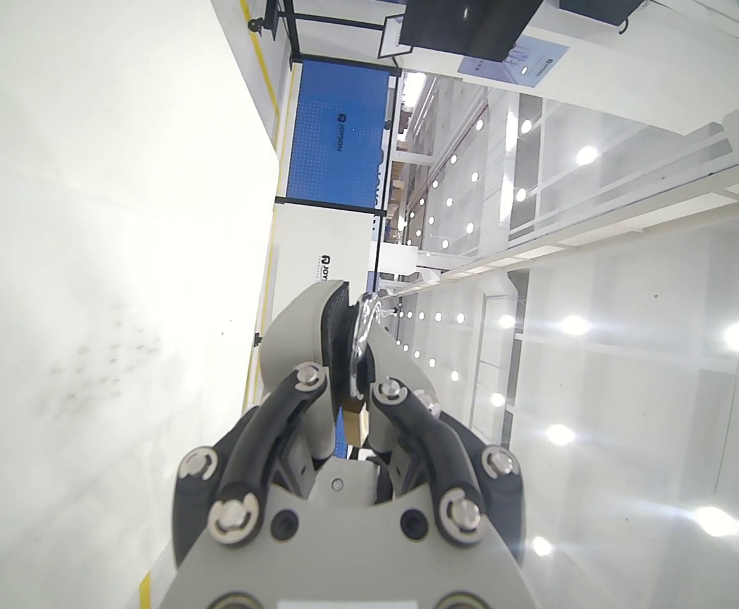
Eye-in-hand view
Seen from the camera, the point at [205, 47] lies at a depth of 273 mm.
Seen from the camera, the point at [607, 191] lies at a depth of 5477 mm.
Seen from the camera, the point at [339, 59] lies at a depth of 3002 mm.
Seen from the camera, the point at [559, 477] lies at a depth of 5960 mm.
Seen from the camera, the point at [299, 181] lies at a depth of 2975 mm.
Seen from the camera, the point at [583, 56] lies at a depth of 2617 mm.
